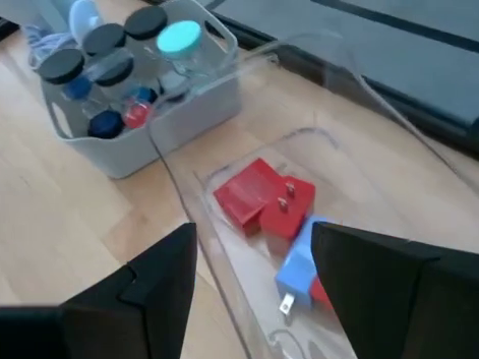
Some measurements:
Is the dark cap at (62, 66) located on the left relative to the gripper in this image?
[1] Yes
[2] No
1
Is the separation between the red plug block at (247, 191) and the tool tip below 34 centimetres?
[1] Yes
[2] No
1
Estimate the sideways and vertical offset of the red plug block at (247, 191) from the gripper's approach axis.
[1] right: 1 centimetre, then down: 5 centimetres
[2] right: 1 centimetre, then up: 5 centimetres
1
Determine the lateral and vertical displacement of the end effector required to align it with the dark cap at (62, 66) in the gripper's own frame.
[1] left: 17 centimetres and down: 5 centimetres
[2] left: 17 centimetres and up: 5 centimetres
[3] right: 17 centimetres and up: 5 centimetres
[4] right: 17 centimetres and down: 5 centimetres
2
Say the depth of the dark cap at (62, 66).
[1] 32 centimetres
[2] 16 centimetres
1
